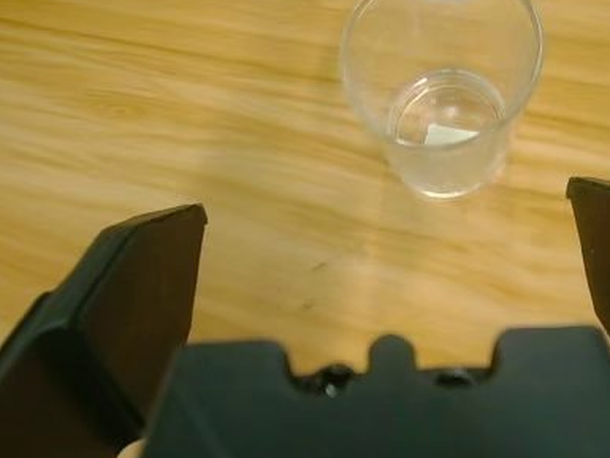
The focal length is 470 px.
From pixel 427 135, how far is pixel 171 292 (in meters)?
0.17

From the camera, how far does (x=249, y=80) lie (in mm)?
286

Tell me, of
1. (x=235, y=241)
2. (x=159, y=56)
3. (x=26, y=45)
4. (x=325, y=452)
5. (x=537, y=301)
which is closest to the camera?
(x=325, y=452)

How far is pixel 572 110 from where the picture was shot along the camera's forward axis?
0.718 ft

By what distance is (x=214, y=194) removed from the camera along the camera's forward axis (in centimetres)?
28.2

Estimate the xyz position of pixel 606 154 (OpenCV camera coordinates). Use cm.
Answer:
(14.6, -3.7, 21.0)

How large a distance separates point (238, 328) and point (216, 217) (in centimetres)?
6.4

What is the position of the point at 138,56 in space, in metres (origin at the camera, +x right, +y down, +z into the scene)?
(-0.101, -0.107, 0.316)

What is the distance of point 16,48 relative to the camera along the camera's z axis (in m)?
0.35

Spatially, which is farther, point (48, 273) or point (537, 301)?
point (48, 273)

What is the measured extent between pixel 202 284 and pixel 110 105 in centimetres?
13.0

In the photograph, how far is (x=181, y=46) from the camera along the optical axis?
0.31 m

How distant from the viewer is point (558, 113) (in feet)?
0.73

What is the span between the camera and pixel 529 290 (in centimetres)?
21.3

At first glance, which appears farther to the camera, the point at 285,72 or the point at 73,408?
the point at 285,72

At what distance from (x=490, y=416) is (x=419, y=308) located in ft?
0.62

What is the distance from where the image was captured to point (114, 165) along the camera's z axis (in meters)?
0.31

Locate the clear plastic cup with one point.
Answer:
[441, 75]
